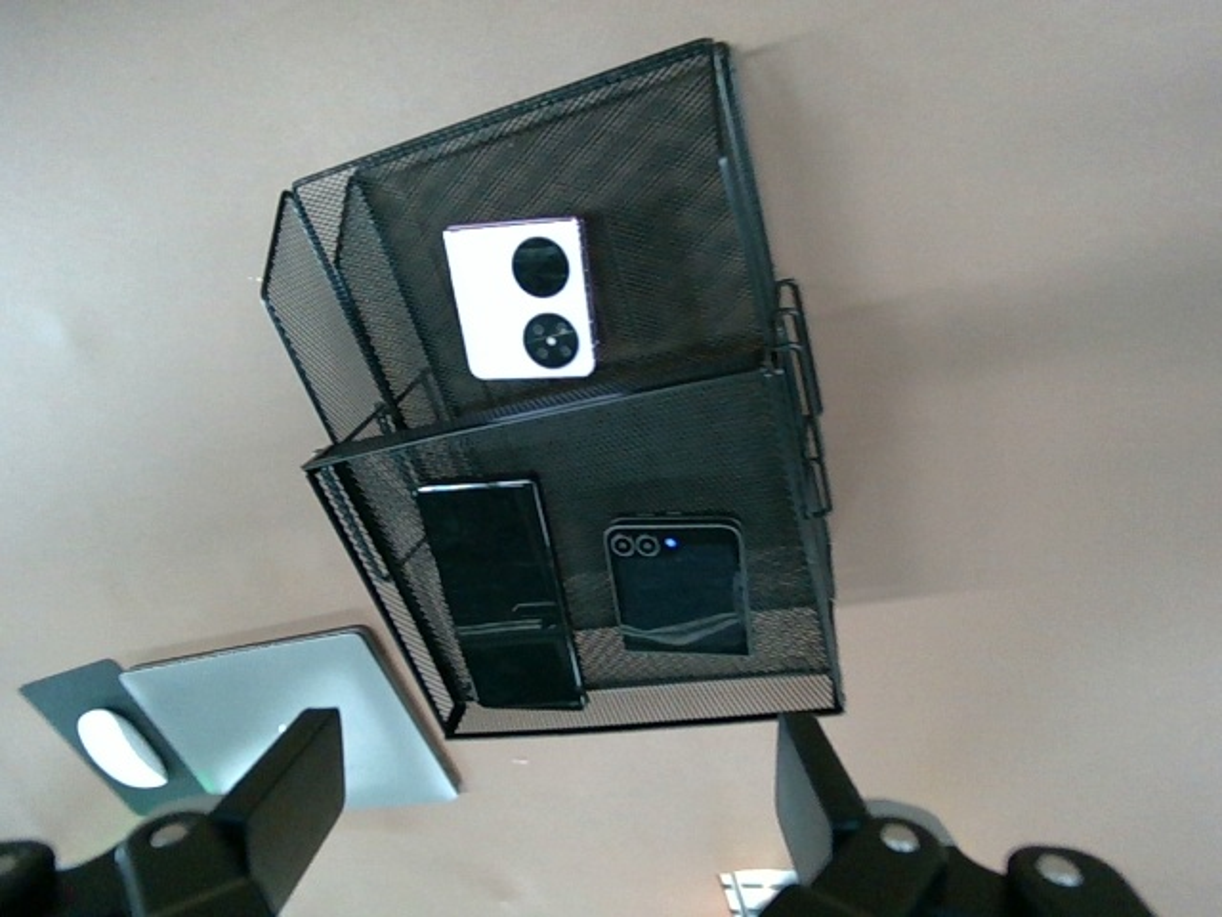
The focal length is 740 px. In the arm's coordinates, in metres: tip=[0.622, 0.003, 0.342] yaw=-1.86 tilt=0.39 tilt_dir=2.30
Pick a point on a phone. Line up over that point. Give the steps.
Phone: at (485, 526)
Spot straight below the gripper: (684, 389)
Offset right in the image ≈ -0.106 m
Offset up in the image ≈ -0.082 m
Image right, in the arm's axes = (cos(yaw), sin(yaw)) = (cos(-1.86), sin(-1.86)) = (-0.285, -0.958)
Image up, in the arm's axes = (-sin(yaw), cos(yaw)) = (0.958, -0.285)
Move = offset right × image right + offset up × image up = -0.106 × (-0.285, -0.958) + (-0.082) × (0.958, -0.285) = (-0.048, 0.125) m
Target = tip + move = (0.622, 0.003) + (-0.048, 0.125) = (0.574, 0.128) m
Distance to move = √((-0.048)² + 0.125²) = 0.134 m
Lined up before moving (within 0.02 m)? 0.134 ≥ 0.02, so no
